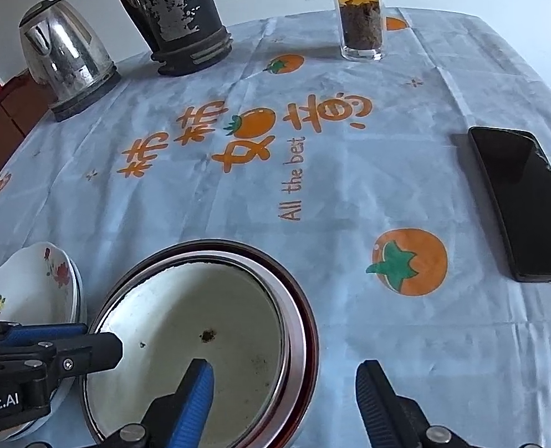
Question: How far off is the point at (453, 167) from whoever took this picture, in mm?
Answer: 259

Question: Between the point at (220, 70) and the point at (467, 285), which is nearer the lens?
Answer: point at (467, 285)

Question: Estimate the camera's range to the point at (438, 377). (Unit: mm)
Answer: 163

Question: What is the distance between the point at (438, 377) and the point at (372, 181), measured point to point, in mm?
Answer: 159

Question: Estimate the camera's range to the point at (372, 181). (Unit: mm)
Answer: 266

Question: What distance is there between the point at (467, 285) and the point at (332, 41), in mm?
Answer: 428

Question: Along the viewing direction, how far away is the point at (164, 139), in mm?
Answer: 379

